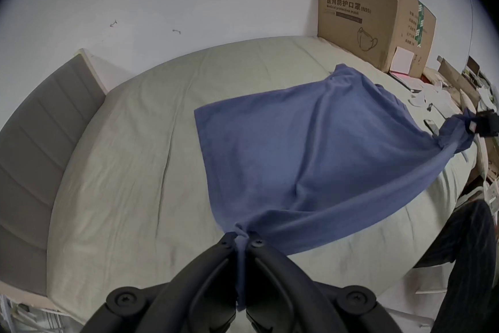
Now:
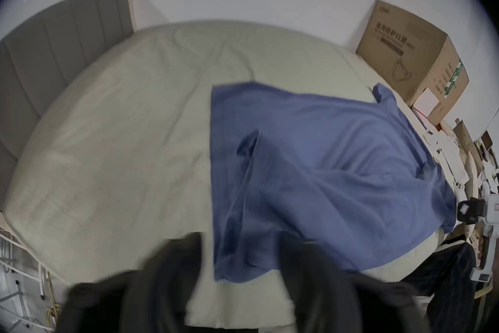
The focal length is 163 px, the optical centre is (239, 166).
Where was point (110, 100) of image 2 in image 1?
[106, 186]
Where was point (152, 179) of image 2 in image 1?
[161, 255]
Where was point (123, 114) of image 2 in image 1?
[120, 199]
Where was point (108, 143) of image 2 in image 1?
[118, 229]
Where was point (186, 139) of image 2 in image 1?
[175, 215]
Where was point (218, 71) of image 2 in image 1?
[185, 129]
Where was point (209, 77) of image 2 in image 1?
[179, 139]
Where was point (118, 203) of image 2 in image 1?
[144, 277]
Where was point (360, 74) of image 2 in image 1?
[326, 62]
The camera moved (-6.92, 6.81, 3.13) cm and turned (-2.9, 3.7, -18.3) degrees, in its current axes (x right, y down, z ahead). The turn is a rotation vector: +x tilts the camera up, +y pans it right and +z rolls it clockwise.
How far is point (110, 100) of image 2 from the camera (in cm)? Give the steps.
Match in image 1: (106, 186)
Lens distortion: too large to triangulate
Estimated depth ≈ 26.4 cm
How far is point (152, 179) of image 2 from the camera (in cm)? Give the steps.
Match in image 1: (161, 255)
Lens distortion: too large to triangulate
Estimated depth ≈ 18.6 cm
